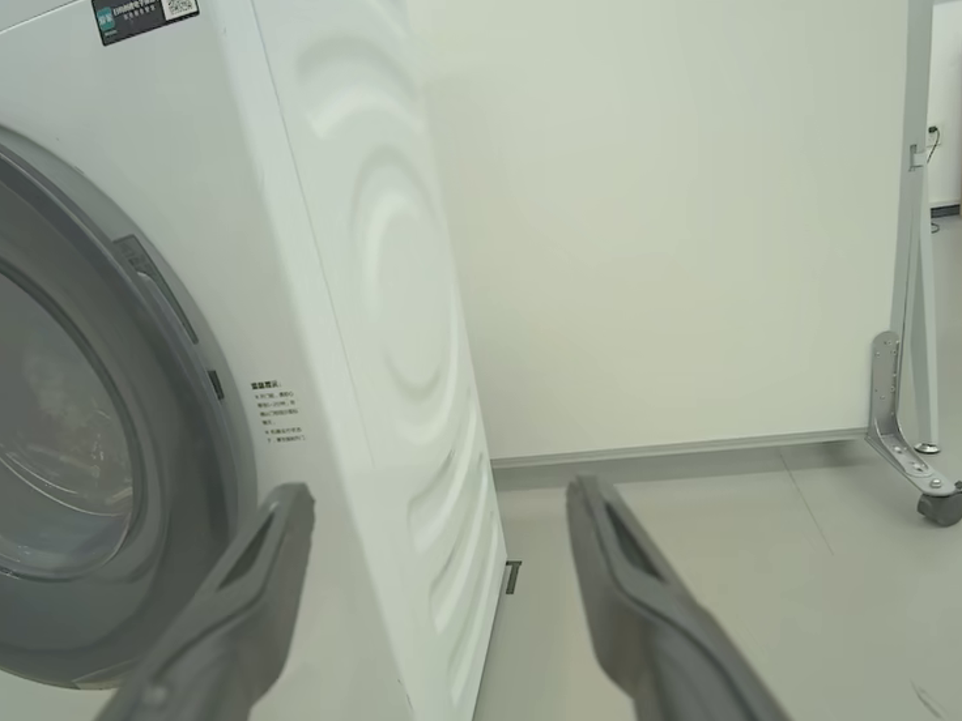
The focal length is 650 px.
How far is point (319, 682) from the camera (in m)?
0.543
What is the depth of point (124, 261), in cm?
39.2
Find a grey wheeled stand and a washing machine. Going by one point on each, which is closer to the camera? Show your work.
Grey wheeled stand: at (943, 503), depth ≈ 86.8 cm
Washing machine: at (30, 173), depth ≈ 37.4 cm
Compare the depths: 37.4 < 86.8
Closer to the camera: washing machine
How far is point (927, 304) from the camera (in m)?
0.986
